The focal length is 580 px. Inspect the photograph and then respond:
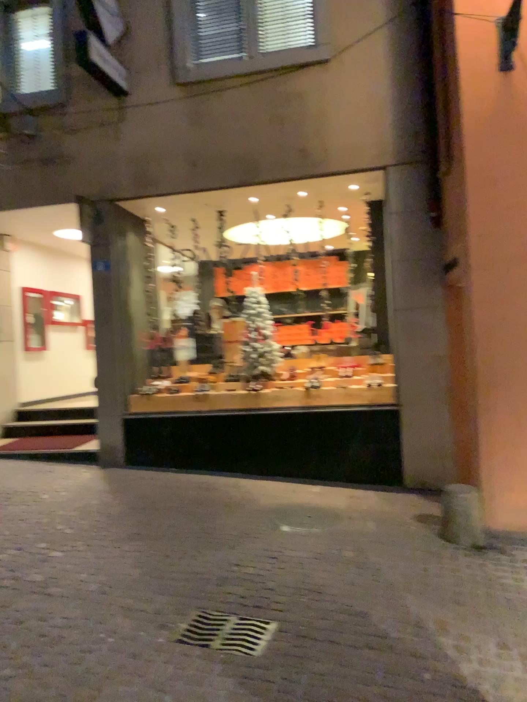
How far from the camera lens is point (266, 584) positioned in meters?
3.68

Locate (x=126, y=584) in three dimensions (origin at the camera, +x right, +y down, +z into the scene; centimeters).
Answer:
(-85, 150, 363)

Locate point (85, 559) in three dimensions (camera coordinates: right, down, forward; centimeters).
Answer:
(-121, 148, 398)

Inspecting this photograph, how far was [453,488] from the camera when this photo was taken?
15.5ft

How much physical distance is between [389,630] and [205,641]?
99cm

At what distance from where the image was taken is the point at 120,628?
3107 mm

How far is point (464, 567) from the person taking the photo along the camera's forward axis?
13.3 ft

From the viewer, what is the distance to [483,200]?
4.82 meters

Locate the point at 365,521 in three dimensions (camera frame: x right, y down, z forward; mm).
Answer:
(865, 1497, 4910)

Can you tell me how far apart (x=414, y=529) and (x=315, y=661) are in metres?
2.16

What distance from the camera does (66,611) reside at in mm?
3254

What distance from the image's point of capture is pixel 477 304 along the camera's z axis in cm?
488

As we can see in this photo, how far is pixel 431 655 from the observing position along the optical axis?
2.93 m

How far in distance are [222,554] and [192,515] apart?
848mm

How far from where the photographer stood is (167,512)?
498 cm
